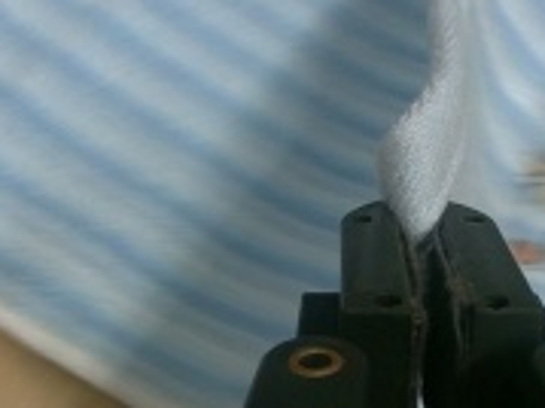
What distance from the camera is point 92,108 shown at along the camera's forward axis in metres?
0.21

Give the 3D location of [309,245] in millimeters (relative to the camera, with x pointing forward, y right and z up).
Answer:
(197, 11, -12)

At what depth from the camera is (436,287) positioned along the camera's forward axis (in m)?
0.09

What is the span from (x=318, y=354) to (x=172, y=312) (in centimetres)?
11.2

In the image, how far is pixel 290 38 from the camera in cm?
23.3

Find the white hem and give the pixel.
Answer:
[421, 153]

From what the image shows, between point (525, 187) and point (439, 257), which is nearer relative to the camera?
point (439, 257)

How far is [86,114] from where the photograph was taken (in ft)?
0.68

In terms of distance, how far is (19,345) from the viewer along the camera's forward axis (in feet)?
0.57

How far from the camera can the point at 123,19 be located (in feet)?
0.74

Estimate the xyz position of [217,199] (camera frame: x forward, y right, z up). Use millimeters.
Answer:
(200, -15, 1)

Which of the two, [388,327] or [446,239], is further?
[446,239]

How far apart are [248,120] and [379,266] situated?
12.9 centimetres

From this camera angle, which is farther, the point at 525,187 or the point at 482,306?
the point at 525,187

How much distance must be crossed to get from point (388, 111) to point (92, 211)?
10.1cm

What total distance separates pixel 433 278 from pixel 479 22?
0.578ft

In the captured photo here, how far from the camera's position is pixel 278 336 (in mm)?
183

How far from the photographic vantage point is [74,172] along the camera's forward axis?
7.78 inches
